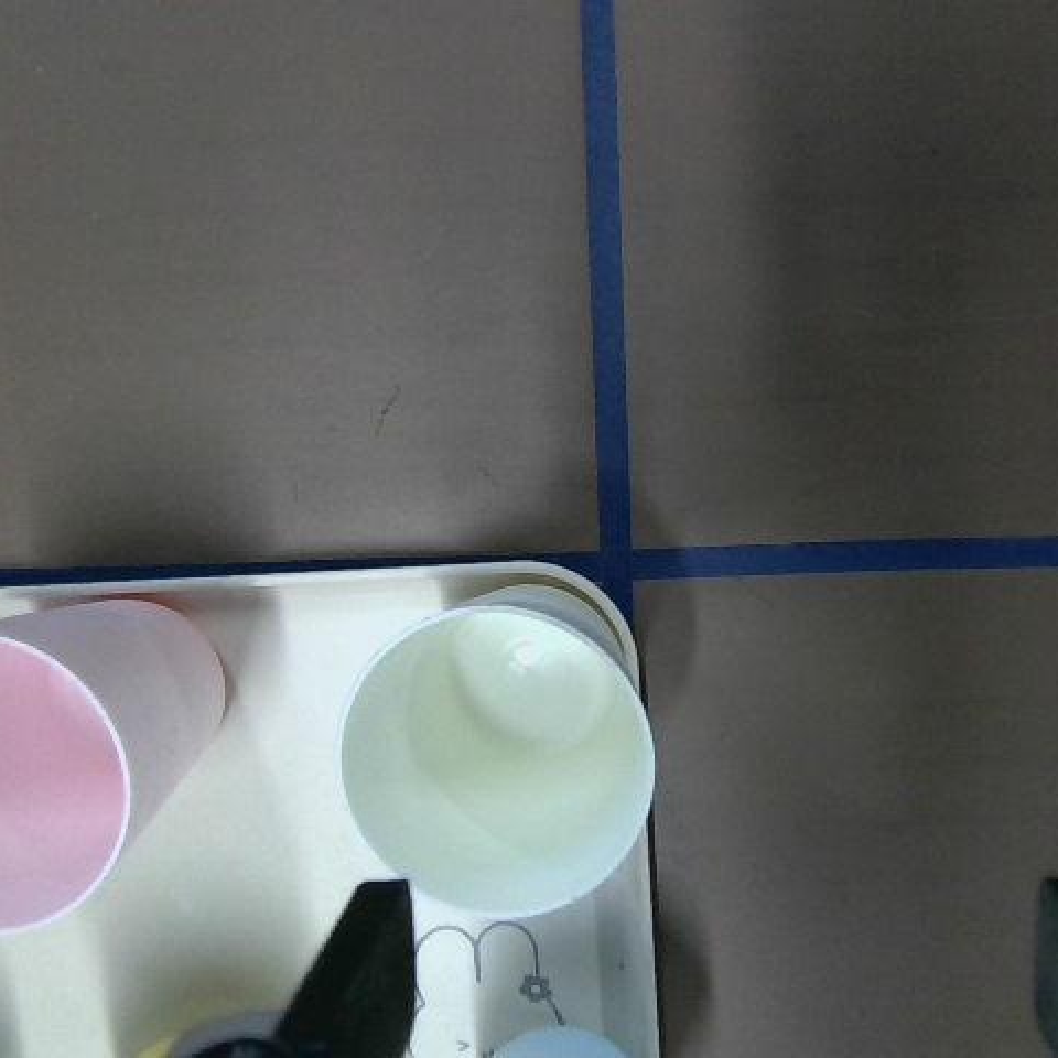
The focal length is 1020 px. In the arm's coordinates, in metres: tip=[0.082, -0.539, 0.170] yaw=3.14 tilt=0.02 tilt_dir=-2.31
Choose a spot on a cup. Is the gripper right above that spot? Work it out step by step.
Cup: pixel (29, 781)
Spot straight below the gripper: (691, 660)
Gap right in the image ≈ -0.194 m
Gap up in the image ≈ -0.023 m
Image right, in the arm's axes = (cos(yaw), sin(yaw)) = (cos(3.14), sin(3.14)) = (-1.000, 0.002)
Image up, in the arm's axes = (-sin(yaw), cos(yaw)) = (-0.002, -1.000)
Move = gap right * image right + gap up * image up = -0.194 * (-1.000, 0.002) + (-0.023) * (-0.002, -1.000) = (0.194, 0.023) m
New position = tip + move = (0.082, -0.539) + (0.194, 0.023) = (0.276, -0.516) m
Length of the move = sqrt(0.194^2 + 0.023^2) = 0.195 m
Lined up (within 0.02 m)? 0.195 >= 0.02, so no
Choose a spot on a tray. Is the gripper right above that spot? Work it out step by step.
Tray: pixel (217, 909)
Spot straight below the gripper: (691, 660)
Gap right in the image ≈ -0.158 m
Gap up in the image ≈ -0.080 m
Image right, in the arm's axes = (cos(yaw), sin(yaw)) = (cos(3.14), sin(3.14)) = (-1.000, 0.002)
Image up, in the arm's axes = (-sin(yaw), cos(yaw)) = (-0.002, -1.000)
Move = gap right * image right + gap up * image up = -0.158 * (-1.000, 0.002) + (-0.080) * (-0.002, -1.000) = (0.158, 0.080) m
New position = tip + move = (0.082, -0.539) + (0.158, 0.080) = (0.240, -0.459) m
Length of the move = sqrt(0.158^2 + 0.080^2) = 0.177 m
Lined up (within 0.02 m)? 0.177 >= 0.02, so no
